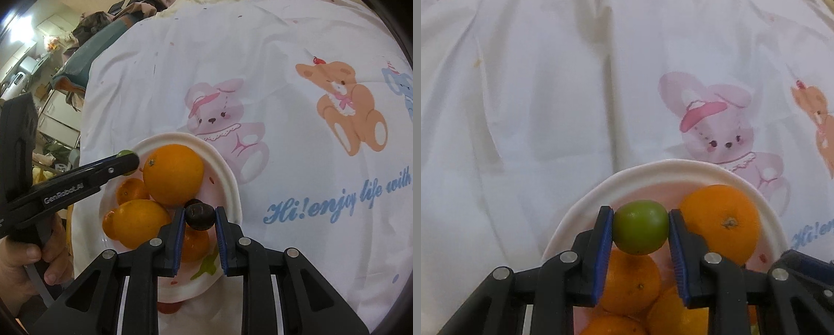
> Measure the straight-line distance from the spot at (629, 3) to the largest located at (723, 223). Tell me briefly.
approx 0.23 metres
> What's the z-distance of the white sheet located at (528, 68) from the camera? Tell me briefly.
0.17 metres from the camera.
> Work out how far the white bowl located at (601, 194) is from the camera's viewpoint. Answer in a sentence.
I'd say 0.14 metres.
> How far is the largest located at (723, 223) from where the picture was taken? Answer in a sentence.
The depth is 0.12 metres.
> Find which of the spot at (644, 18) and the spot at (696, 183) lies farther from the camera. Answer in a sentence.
The spot at (644, 18) lies farther out.
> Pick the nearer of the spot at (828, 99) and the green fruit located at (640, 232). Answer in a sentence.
The green fruit located at (640, 232) is nearer.
